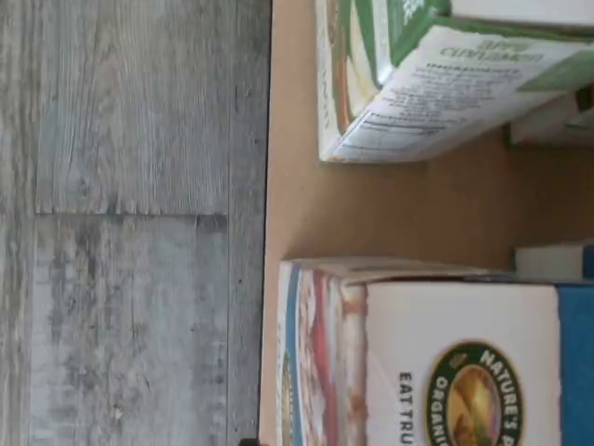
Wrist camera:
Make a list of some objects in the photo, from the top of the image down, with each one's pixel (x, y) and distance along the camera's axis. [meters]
green and white box: [398, 80]; 0.163 m
white Nature's Path box: [371, 351]; 0.117 m

